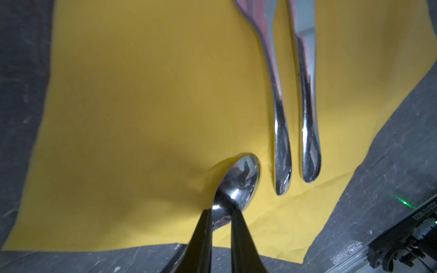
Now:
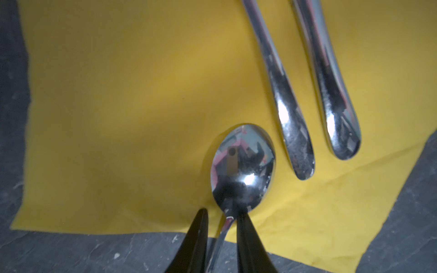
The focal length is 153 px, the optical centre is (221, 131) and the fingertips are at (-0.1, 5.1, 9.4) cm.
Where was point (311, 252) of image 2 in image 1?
[277, 248]
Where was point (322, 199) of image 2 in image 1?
[290, 209]
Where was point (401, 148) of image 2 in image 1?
[342, 174]
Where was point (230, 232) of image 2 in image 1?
[220, 239]
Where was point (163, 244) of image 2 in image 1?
[166, 252]
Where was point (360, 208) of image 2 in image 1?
[314, 213]
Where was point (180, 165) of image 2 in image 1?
[188, 186]
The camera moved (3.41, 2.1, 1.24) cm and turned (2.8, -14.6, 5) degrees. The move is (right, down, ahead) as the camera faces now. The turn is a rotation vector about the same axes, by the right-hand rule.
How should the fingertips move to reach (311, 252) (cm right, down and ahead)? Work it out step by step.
In image 1: (277, 248)
Lens distortion: small
With the camera's turn undone = (277, 248) rotated by (-2.8, 14.6, -5) degrees = (344, 272)
Disparity in x = 344 - 311 = 33 px
Pixels from centre = 344 - 221 = 123 px
Depth = (focal length * move right - pixels from centre * move ahead) / disparity = (153 * 3.41 - 123 * 1.24) / 33 = (521.73 - 152.52) / 33 = 369.21 / 33 = 11.2 cm
Right of the camera ~ 6.7 cm
Down from the camera ~ 8.3 cm
From the fingertips = (right, down, depth) - fingertips = (6.7, 8.3, 11.2) - (-0.1, 5.1, 9.4) = (6.8, 3.2, 1.8) cm
Would the fingertips close on that exact spot? no
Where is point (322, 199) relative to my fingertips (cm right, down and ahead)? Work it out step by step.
In image 1: (290, 209)
Lens distortion: small
With the camera's turn undone = (290, 209) rotated by (-2.8, 14.6, -5) degrees = (356, 224)
Disparity in x = 356 - 322 = 34 px
Pixels from centre = 356 - 221 = 135 px
Depth = (focal length * move right - pixels from centre * move ahead) / disparity = (153 * 3.41 - 135 * 1.24) / 34 = (521.73 - 167.4) / 34 = 354.33 / 34 = 10.4 cm
Right of the camera ~ 6.9 cm
Down from the camera ~ 4.3 cm
From the fingertips = (right, down, depth) - fingertips = (6.9, 4.3, 10.4) - (-0.1, 5.1, 9.4) = (7.0, -0.8, 1.0) cm
Would the fingertips close on that exact spot? no
